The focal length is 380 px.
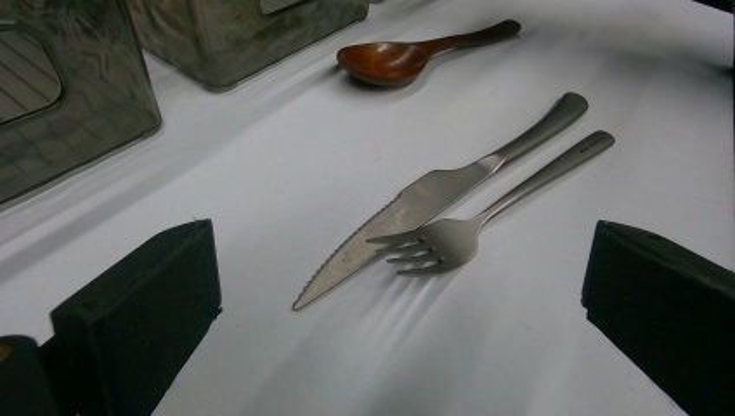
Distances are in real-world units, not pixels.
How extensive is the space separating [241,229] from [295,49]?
13.7 cm

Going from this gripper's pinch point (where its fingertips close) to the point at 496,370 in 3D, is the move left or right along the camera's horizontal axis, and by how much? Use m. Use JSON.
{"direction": "right", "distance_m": 0.037}

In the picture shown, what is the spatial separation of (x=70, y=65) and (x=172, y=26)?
67 mm

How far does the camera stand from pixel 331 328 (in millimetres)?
136

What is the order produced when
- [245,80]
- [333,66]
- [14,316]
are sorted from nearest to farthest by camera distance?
[14,316] → [245,80] → [333,66]

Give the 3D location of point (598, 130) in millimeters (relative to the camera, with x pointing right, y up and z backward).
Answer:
(145, 49, -234)

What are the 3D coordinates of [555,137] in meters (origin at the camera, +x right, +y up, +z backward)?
(0.114, 0.043, -0.227)

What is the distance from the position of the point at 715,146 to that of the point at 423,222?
224 mm

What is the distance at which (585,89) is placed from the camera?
27.2 cm

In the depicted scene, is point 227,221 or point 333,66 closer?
point 227,221

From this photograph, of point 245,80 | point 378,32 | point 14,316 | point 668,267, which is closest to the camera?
point 668,267

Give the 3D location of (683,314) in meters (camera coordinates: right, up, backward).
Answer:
(0.051, -0.017, -0.060)

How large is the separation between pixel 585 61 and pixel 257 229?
29.1 centimetres

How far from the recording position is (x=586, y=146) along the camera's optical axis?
22.0 centimetres

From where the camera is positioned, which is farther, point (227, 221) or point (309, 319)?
point (227, 221)

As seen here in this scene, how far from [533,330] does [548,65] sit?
224mm

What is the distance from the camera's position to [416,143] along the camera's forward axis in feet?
0.682

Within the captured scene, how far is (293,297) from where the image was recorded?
0.142 meters

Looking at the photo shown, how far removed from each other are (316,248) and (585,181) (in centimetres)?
15.3

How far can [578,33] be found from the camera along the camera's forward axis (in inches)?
13.02

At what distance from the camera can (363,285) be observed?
0.489 ft

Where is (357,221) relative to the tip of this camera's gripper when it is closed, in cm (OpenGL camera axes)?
(-1.4, 0.2, -5.5)

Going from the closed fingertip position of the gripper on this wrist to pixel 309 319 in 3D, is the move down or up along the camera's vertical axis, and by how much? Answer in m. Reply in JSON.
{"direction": "down", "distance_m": 0.033}

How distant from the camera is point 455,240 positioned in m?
0.167

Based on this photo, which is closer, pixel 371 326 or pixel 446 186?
pixel 371 326

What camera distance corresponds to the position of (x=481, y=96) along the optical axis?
247 mm

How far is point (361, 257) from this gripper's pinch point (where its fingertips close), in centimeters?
4.6
